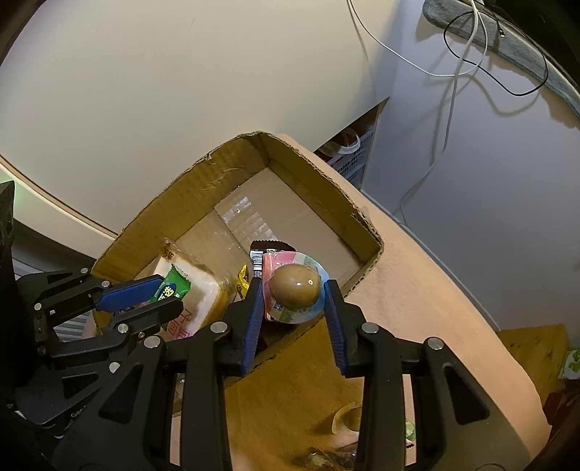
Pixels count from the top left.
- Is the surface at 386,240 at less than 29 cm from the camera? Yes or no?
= yes
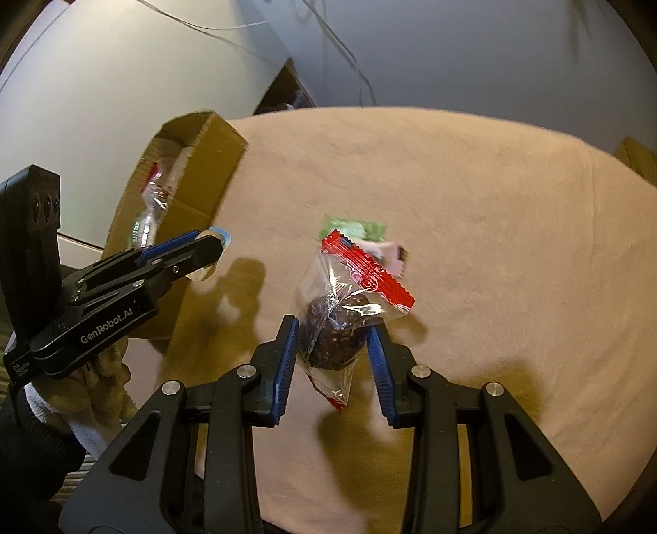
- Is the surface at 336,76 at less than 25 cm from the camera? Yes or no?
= no
